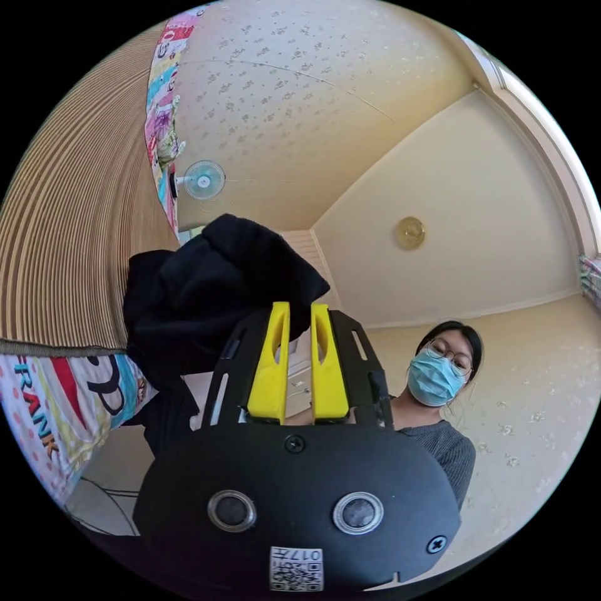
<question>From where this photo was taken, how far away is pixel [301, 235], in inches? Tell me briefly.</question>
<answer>The camera sees pixel [301, 235] at a depth of 136.9 in.</answer>
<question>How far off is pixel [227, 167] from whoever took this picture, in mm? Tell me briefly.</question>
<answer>The range from the camera to pixel [227, 167] is 1492 mm.</answer>
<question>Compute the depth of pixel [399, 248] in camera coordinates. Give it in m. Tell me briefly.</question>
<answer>The range from the camera to pixel [399, 248] is 2.161 m.</answer>
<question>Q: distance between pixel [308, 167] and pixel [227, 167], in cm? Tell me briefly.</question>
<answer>The distance separating pixel [308, 167] and pixel [227, 167] is roughly 103.6 cm.</answer>
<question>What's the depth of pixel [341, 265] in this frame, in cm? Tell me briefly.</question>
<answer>The range from the camera to pixel [341, 265] is 328.1 cm.</answer>
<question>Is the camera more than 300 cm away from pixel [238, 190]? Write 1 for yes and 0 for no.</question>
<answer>0</answer>
